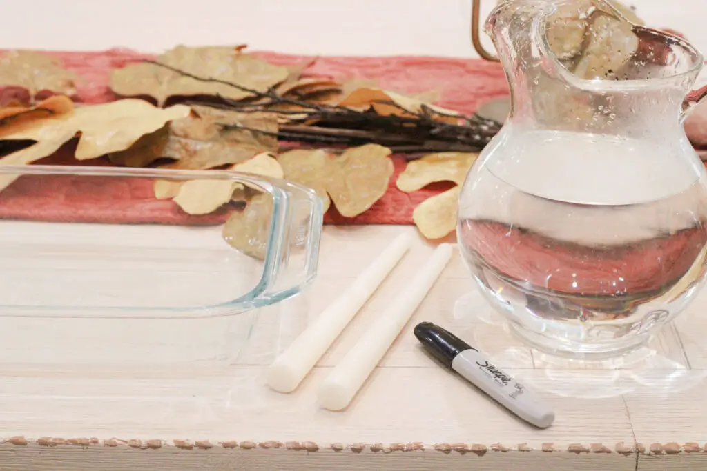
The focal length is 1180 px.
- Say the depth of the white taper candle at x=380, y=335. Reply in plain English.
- The white taper candle at x=380, y=335 is at a depth of 97.1 cm.
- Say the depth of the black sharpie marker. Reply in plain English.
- The black sharpie marker is at a depth of 93.5 cm.
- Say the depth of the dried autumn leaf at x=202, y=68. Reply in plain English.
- The dried autumn leaf at x=202, y=68 is at a depth of 144.1 cm.
